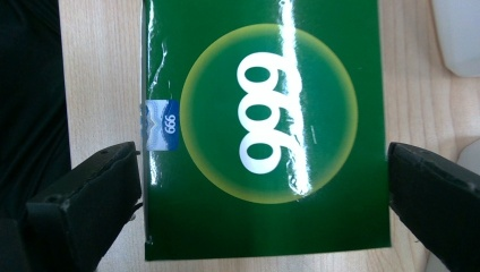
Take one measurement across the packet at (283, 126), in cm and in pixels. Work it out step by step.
Actual size ≈ 7.6 cm
Edges: (144, 130), (383, 124)
Size in the image = sqrt((383 - 144)^2 + (130 - 124)^2) = 239 px
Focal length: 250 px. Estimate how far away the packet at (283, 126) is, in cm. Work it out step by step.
Depth = focal length * actual size / size in the image = 250 * 7.6 / 239 = 7.9 cm
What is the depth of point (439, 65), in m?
0.16
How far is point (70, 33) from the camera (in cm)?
14.6
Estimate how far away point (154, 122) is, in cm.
7.8
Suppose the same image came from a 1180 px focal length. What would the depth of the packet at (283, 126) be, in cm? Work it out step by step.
Depth = focal length * actual size / size in the image = 1180 * 7.6 / 239 = 37.5 cm
